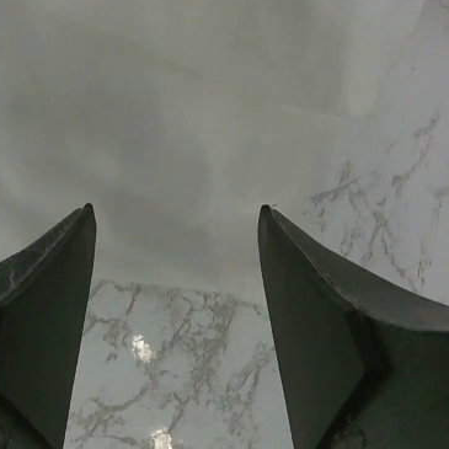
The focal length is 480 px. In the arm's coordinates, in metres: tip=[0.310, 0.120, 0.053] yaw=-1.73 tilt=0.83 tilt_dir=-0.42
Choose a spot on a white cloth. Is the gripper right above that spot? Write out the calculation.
White cloth: pixel (31, 37)
Spot straight below the gripper: (147, 201)
Error right in the picture ≈ -0.042 m
Error up in the picture ≈ 0.061 m
Picture right, in the arm's axes = (cos(yaw), sin(yaw)) = (cos(-1.73), sin(-1.73)) = (-0.159, -0.987)
Picture up, in the arm's axes = (-sin(yaw), cos(yaw)) = (0.987, -0.159)
Move = error right × picture right + error up × picture up = -0.042 × (-0.159, -0.987) + 0.061 × (0.987, -0.159) = (0.067, 0.032) m
New position = tip + move = (0.310, 0.120) + (0.067, 0.032) = (0.377, 0.152) m
Distance to move = √(0.067² + 0.032²) = 0.074 m
Lined up (within 0.02 m)? 0.074 ≥ 0.02, so no
